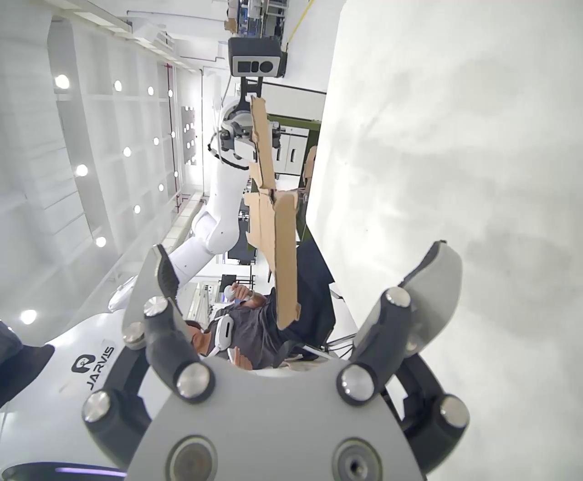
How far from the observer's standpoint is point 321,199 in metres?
0.632

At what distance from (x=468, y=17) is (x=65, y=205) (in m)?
5.785

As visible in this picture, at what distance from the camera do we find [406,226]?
11.45 inches

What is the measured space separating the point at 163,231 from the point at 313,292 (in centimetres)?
676.4

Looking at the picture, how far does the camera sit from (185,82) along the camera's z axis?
651.5cm

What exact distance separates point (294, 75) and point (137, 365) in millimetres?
4698

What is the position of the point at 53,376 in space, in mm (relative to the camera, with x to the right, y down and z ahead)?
(-367, 227, 309)

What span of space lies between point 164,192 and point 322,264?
7.382m

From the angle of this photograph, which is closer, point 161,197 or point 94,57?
point 94,57

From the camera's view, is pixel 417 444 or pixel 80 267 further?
pixel 80 267

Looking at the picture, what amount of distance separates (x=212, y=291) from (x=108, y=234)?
2.821 metres

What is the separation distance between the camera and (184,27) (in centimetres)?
471.4

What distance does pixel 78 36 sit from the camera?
3.643m

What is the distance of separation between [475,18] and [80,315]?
6075 mm

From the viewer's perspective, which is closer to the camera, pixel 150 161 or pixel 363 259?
pixel 363 259

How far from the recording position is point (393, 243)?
0.315 metres

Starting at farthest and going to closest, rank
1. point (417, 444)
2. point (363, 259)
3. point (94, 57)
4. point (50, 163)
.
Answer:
point (94, 57) > point (50, 163) > point (363, 259) > point (417, 444)

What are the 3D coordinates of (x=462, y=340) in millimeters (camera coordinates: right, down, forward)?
(176, 106, 201)

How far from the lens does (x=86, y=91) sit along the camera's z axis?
4.040 m

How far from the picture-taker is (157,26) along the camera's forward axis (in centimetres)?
451.8

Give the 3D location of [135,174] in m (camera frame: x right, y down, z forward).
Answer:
(-3.958, -1.570, 5.668)

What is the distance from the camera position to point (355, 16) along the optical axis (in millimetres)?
427

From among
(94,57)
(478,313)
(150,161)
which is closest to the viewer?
(478,313)
